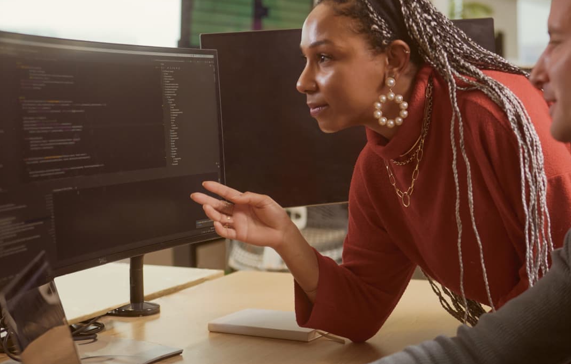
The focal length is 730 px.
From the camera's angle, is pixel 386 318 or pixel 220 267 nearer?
pixel 386 318

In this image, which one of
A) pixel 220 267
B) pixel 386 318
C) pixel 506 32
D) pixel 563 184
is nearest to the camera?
pixel 563 184

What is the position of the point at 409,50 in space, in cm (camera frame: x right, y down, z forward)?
(21, -22, 122)

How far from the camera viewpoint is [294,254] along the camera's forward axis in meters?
1.26

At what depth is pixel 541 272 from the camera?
110 cm

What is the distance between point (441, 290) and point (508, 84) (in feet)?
1.91

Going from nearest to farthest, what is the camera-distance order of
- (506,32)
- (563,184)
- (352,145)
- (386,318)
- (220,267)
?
(563,184) → (386,318) → (352,145) → (220,267) → (506,32)

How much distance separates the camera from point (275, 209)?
124 centimetres

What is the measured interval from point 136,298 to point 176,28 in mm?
1868

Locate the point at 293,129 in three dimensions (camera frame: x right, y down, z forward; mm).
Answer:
(16, -110, 1540)

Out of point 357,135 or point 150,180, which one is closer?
point 150,180

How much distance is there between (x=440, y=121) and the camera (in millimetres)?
1194

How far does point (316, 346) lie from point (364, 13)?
560 mm

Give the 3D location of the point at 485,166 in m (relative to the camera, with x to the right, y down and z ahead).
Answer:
(0.31, -0.02, 1.13)

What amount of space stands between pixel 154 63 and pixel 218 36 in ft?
1.05

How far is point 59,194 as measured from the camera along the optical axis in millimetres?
1036

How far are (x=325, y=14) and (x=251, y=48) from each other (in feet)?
1.02

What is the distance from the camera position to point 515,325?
84 cm

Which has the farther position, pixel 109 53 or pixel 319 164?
pixel 319 164

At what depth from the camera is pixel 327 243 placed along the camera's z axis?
2860 mm

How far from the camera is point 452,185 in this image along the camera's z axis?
1.20 m

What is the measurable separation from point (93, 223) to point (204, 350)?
0.28 metres

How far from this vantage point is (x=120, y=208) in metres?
1.14
